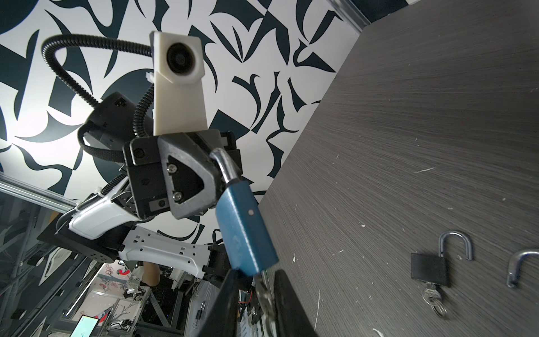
Operator question: is the small black padlock located at (x=429, y=266) on the right of the gripper?
yes
How far is it from the fingertips to the blue padlock located at (x=249, y=247) in m? Roughly is fine. Number only.
0.02
Would the gripper still be short of the small black padlock located at (x=429, y=266) after advancing 0.2 meters in the direction it points?
no
